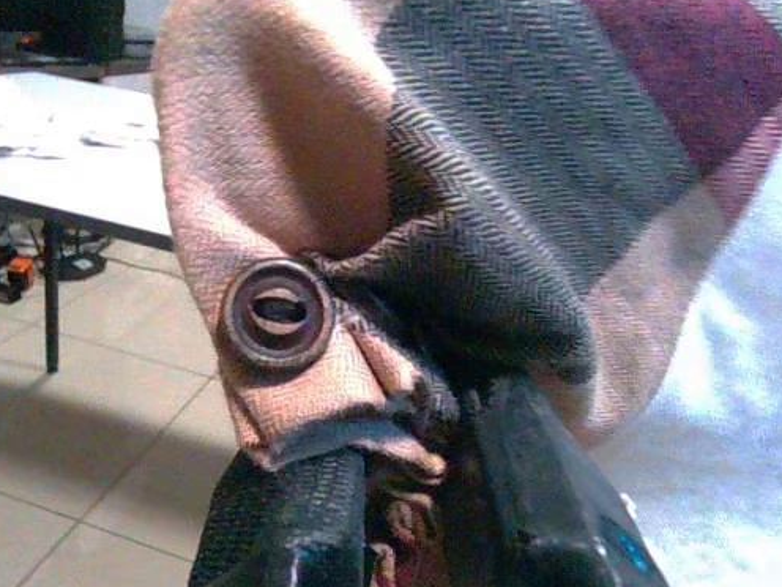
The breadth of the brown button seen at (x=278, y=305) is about 1.2cm.
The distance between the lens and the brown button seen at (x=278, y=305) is 7.0cm.
